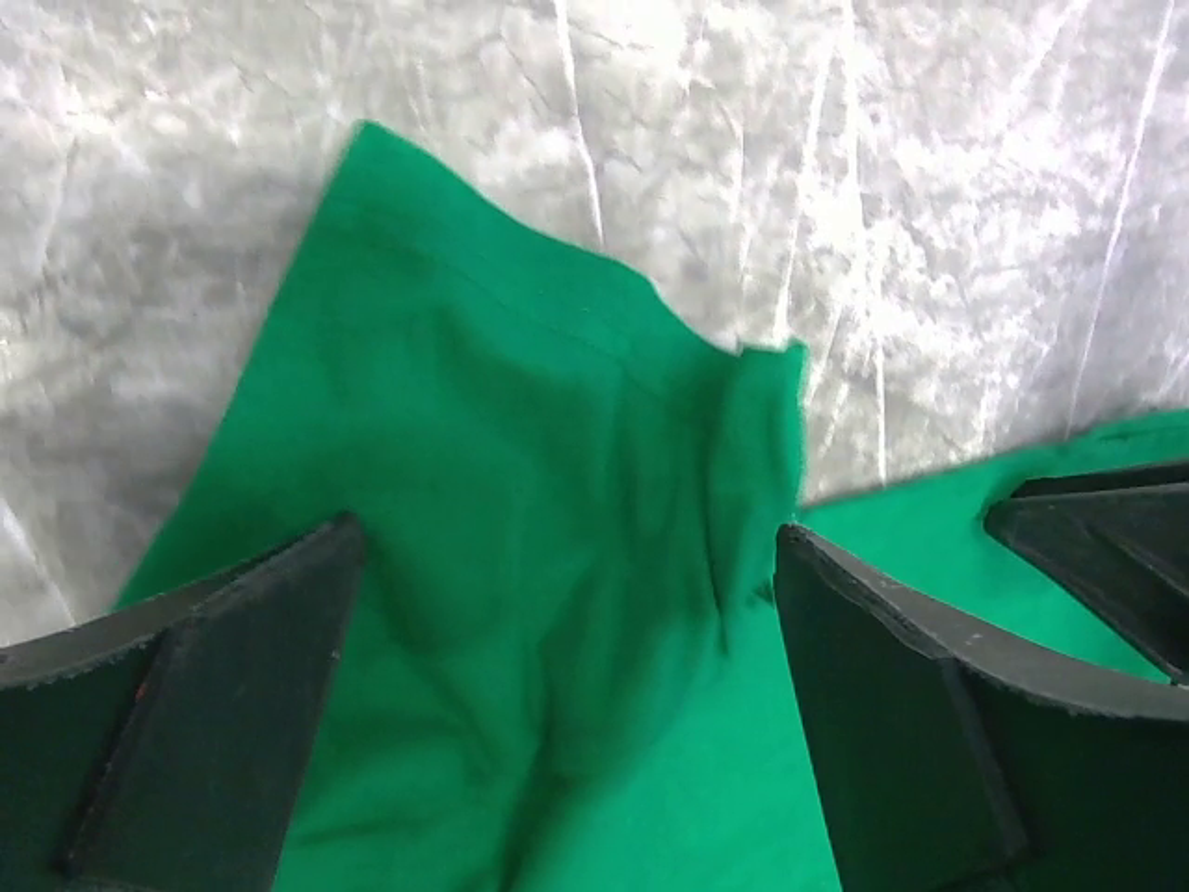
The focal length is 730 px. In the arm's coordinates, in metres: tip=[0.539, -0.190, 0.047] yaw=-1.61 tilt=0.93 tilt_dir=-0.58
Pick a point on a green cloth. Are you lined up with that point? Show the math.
Green cloth: pixel (567, 474)
Spot straight below the gripper: (512, 517)
Gap right in the picture ≈ 0.014 m
Gap up in the picture ≈ 0.010 m
Picture right, in the arm's axes = (cos(yaw), sin(yaw)) = (cos(-1.61), sin(-1.61)) = (-0.039, -0.999)
Picture up, in the arm's axes = (-sin(yaw), cos(yaw)) = (0.999, -0.039)
Move = gap right × picture right + gap up × picture up = 0.014 × (-0.039, -0.999) + 0.010 × (0.999, -0.039) = (0.009, -0.014) m
Target = tip + move = (0.539, -0.190) + (0.009, -0.014) = (0.548, -0.204) m
Length of the move = √(0.009² + (-0.014)²) = 0.017 m
Lined up (within 0.02 m)? 0.017 < 0.02, so yes
